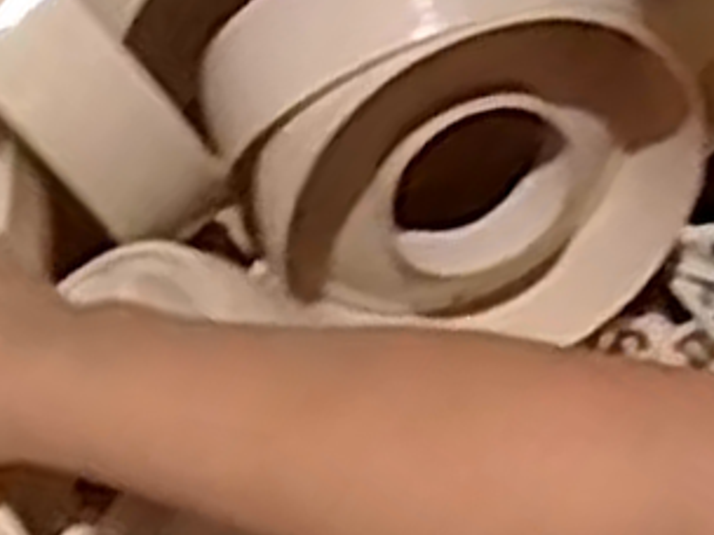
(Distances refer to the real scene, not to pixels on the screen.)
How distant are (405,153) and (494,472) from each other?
27.1 cm

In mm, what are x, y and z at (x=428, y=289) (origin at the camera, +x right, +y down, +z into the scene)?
(27, 8, 678)

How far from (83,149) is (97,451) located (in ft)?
0.564

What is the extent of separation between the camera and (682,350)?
715 mm

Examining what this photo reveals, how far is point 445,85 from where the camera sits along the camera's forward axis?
0.617 metres

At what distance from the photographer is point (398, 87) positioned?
24.28 inches

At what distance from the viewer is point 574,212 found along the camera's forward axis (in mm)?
676

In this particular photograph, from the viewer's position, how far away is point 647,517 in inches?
13.90

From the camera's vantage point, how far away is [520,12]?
1.973 feet

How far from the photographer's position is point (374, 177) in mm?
638

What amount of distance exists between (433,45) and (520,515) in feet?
0.865

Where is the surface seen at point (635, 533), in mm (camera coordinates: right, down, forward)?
(55, 53, 355)

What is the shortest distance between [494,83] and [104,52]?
0.425ft

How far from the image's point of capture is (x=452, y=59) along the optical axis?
610 mm

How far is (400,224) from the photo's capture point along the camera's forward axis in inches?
25.97

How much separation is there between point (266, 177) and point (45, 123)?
0.076 metres

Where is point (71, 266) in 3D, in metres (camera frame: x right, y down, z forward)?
(-0.097, 0.000, 0.631)
